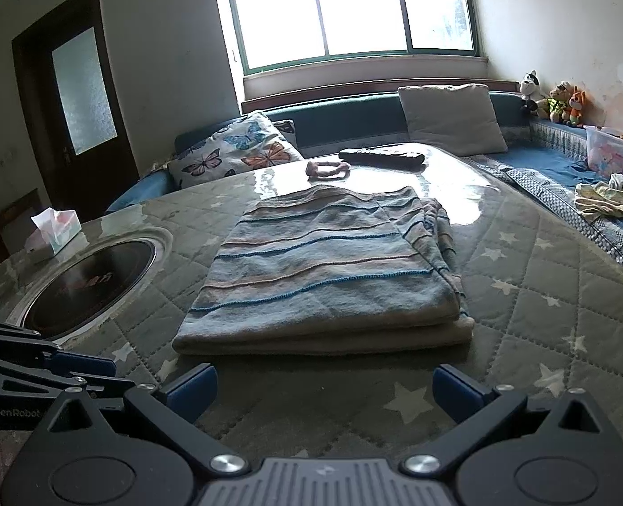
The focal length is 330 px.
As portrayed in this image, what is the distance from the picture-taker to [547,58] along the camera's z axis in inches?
62.51

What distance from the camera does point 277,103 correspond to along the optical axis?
2.189 meters

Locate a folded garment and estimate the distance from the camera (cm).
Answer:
(325, 263), 24.2 cm

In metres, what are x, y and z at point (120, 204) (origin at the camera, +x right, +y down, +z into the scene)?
(-0.894, -0.243, 1.353)

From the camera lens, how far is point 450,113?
1767 millimetres

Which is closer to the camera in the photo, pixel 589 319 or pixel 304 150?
pixel 589 319

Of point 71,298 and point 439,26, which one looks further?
point 439,26

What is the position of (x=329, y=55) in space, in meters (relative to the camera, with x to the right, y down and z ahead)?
(0.134, -1.711, 2.484)

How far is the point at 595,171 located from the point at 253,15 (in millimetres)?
2744

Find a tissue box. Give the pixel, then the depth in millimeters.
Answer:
(55,233), 538 millimeters

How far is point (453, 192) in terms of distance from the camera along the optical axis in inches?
15.87

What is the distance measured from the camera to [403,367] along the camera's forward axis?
18.2cm

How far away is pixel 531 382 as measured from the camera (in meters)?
0.148

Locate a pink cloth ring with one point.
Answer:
(328, 169)

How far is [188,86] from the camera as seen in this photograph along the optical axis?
6.080 ft

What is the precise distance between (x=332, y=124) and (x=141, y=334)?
6.142 feet

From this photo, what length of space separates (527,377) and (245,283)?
0.699 ft

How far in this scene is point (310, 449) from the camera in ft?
0.480

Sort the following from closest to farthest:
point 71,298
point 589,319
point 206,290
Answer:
point 589,319
point 206,290
point 71,298

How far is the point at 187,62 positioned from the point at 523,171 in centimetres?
205.5

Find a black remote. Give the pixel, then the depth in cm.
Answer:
(383,157), 55.7 cm
